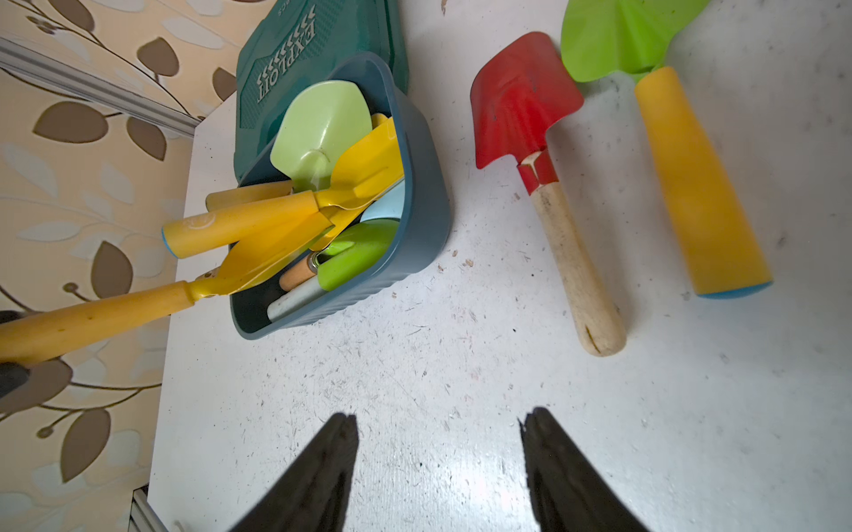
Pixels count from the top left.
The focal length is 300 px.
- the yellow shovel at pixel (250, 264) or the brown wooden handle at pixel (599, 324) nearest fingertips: the brown wooden handle
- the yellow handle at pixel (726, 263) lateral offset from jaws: right by 0.12 meters
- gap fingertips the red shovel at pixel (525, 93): 0.18 meters
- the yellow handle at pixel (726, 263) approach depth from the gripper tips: 0.05 meters
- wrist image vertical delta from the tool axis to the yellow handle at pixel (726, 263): up by 0.03 meters
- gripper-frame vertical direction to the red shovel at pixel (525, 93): up
